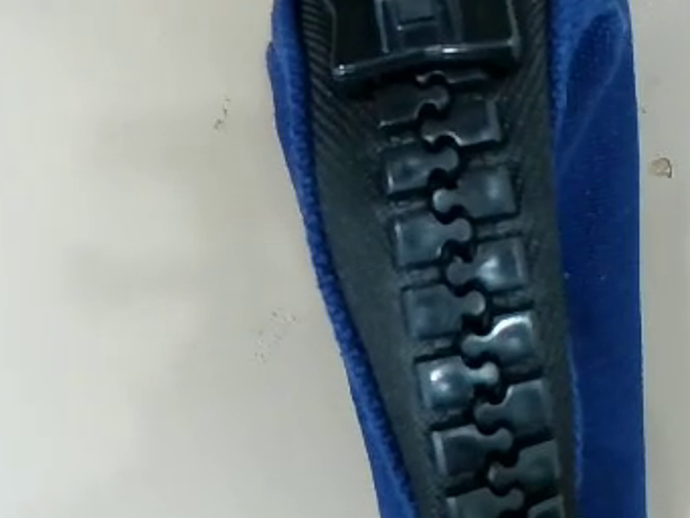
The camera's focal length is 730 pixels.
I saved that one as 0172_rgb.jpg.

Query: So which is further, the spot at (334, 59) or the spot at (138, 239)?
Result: spot at (138, 239)
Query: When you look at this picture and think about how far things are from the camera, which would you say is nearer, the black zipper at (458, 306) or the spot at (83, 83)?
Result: black zipper at (458, 306)
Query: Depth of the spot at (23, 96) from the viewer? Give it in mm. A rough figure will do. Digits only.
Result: 175
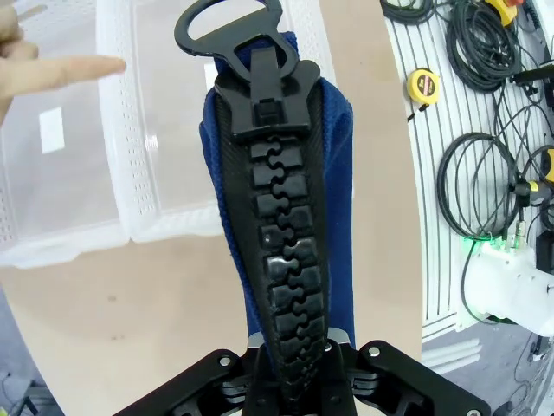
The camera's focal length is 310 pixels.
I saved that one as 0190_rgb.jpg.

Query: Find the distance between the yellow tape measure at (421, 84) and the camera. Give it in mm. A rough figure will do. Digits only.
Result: 467
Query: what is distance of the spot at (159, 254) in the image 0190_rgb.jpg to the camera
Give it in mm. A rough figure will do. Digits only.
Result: 344
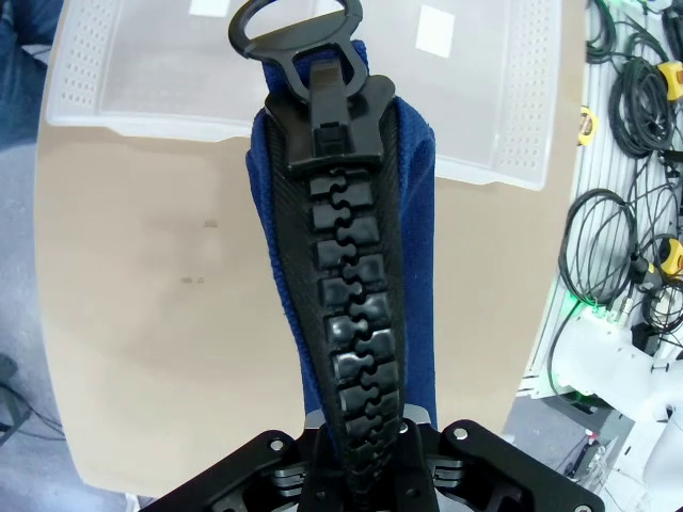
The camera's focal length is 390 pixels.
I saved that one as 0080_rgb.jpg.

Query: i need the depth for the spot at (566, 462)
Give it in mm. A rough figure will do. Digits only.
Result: 2003
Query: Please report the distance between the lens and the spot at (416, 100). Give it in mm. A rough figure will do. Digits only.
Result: 344
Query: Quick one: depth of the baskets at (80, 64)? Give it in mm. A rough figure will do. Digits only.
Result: 232
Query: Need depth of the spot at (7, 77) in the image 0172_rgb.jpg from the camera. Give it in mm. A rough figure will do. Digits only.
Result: 174
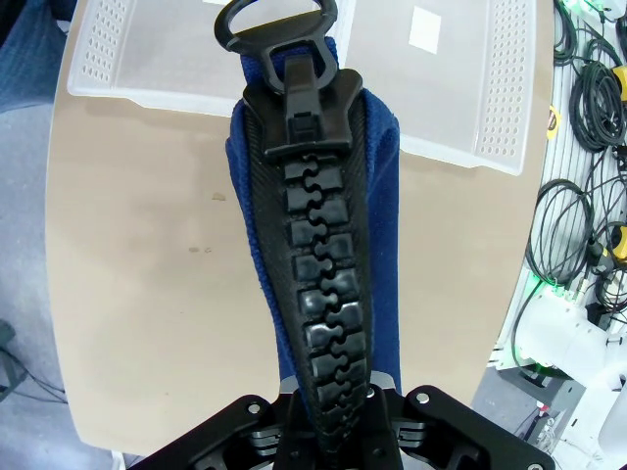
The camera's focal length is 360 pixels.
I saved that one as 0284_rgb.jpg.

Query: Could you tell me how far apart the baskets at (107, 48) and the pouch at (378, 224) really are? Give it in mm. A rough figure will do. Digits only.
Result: 289
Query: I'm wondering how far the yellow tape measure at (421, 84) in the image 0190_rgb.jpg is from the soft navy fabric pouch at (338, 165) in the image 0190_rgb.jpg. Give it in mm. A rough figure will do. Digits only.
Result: 458
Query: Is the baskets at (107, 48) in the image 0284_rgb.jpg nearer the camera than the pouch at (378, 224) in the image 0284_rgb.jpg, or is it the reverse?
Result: pouch
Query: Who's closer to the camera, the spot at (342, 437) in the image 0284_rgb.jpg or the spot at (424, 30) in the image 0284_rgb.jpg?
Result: spot at (342, 437) in the image 0284_rgb.jpg
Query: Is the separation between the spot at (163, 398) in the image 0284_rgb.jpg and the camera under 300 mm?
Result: No
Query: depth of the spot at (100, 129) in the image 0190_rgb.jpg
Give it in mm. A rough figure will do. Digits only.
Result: 309
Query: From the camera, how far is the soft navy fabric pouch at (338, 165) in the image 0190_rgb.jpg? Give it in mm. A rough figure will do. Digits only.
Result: 121
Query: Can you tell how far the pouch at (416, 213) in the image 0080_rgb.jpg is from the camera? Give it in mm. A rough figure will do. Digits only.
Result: 127
